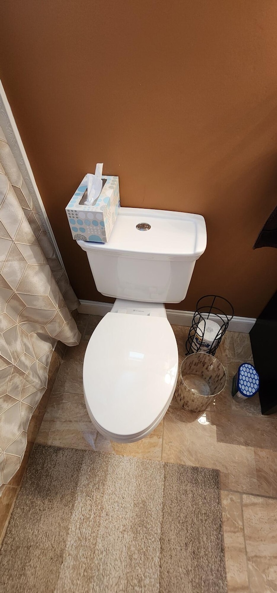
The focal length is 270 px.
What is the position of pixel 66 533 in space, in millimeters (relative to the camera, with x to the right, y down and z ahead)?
(-265, 866, 979)

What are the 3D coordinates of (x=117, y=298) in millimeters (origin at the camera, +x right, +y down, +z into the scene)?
(-91, 8, 1164)

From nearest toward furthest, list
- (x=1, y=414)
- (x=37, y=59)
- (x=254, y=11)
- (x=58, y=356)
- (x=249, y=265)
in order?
(x=254, y=11) < (x=37, y=59) < (x=1, y=414) < (x=249, y=265) < (x=58, y=356)

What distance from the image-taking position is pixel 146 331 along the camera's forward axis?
100 centimetres

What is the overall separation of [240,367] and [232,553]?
68 centimetres

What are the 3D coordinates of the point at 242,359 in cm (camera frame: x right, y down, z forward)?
(54, 33, 141)

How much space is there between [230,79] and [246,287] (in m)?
0.80

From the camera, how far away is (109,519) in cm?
101

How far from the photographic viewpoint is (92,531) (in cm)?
98

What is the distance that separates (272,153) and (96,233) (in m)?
0.59

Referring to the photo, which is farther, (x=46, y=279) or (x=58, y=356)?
(x=58, y=356)

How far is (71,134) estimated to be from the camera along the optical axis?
845mm

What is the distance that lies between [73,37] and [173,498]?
1.51 m

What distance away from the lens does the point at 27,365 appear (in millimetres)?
1011

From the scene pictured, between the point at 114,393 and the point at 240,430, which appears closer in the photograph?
the point at 114,393

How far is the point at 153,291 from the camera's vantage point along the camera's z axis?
108cm

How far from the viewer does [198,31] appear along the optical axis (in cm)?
63

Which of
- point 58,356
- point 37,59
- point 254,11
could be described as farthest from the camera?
point 58,356

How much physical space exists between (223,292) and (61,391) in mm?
923

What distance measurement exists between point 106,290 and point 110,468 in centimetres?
74

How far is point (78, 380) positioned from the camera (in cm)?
134

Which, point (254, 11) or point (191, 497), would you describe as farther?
point (191, 497)

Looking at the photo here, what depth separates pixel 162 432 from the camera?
3.90 ft
